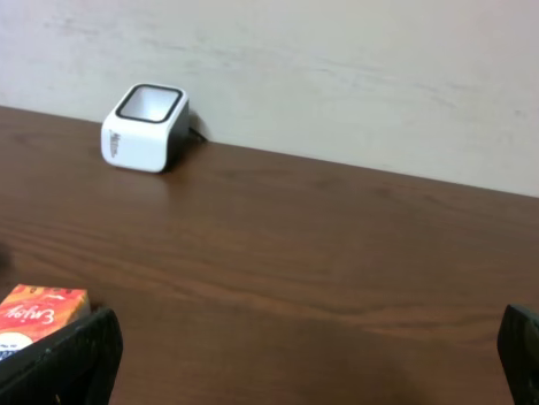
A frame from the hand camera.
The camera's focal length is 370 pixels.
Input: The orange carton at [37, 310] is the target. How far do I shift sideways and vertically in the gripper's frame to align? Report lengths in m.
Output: 0.181 meters to the left; 0.096 meters down
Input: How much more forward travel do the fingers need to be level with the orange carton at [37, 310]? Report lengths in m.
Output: 0.124 meters
